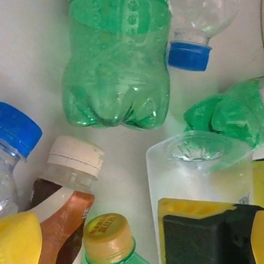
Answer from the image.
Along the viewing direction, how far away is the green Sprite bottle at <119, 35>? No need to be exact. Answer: 15 centimetres
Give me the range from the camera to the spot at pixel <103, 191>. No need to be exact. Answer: 22 centimetres
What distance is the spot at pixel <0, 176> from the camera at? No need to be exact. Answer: 14 centimetres
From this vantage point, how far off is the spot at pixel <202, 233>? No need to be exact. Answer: 14 centimetres
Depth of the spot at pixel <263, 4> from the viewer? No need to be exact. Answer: 30 centimetres
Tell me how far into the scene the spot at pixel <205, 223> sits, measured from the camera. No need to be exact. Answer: 14 centimetres
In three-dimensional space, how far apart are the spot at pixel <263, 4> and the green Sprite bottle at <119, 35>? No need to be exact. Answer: 23 centimetres
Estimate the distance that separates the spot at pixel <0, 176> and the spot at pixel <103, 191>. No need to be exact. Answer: 9 centimetres
